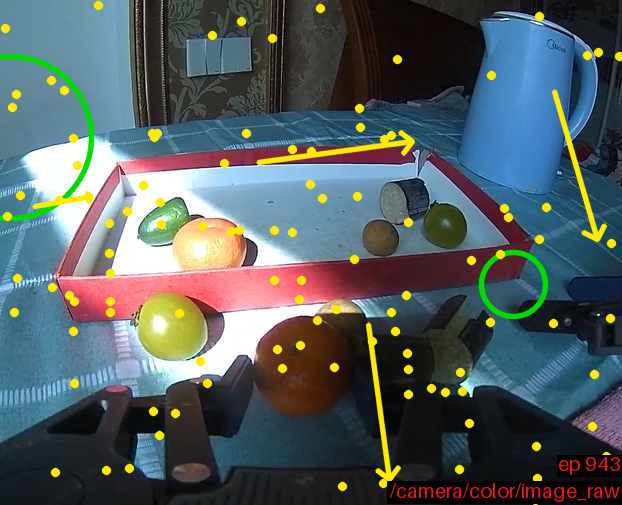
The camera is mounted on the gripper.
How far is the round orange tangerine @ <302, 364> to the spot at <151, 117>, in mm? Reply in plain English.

It comes to 773mm.

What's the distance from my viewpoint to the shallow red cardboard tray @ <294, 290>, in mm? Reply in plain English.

Around 213mm.

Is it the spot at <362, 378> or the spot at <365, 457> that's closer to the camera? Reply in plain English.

The spot at <362, 378> is closer.

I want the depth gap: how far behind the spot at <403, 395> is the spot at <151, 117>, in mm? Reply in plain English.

The spot at <151, 117> is farther by 639mm.

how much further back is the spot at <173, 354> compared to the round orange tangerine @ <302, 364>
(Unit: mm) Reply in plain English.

Approximately 40mm.

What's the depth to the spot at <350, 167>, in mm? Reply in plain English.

Somewhere near 382mm.

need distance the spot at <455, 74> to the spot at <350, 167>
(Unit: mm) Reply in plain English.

Around 1382mm, point to point.

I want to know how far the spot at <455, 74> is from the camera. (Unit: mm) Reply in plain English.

Approximately 1434mm.

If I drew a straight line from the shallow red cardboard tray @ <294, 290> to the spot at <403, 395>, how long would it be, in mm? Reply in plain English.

My estimate is 121mm.

